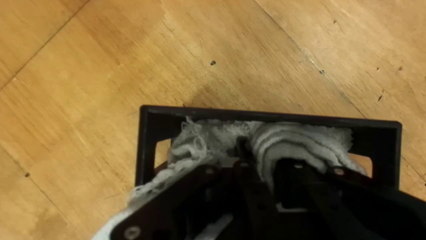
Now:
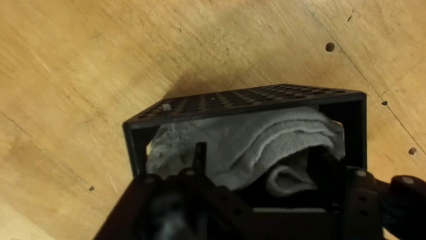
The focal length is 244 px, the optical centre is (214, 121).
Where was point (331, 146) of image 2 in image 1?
moved
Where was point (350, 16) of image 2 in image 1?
[381, 95]
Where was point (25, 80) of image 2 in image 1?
[62, 153]
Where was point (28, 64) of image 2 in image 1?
[67, 138]
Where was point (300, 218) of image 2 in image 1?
on the gripper
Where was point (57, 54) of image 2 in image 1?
[94, 129]
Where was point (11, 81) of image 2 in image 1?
[49, 154]
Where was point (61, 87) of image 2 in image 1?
[94, 160]
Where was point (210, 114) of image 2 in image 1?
moved
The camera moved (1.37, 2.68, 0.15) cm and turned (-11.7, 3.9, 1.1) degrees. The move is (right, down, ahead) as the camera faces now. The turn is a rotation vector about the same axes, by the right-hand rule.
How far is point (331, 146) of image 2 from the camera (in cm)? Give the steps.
Same point in image 1: it moved, so can't triangulate
Depth ≈ 16.2 cm
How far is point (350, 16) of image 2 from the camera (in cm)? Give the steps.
Same point in image 1: (381, 95)
Lens distortion: small
Without the rotation = (381, 95) rotated by (11.7, -3.9, -1.1) degrees = (363, 42)
Disparity in y = 42 − 16 = 26 px
Pixels from centre = 42 − 121 = -79 px
Depth = (focal length × move down − pixels from centre × move ahead) / disparity = (244 × 2.68 − (-79) × 0.15) / 26 = (653.92 − (-11.85)) / 26 = 665.77 / 26 = 25.6 cm
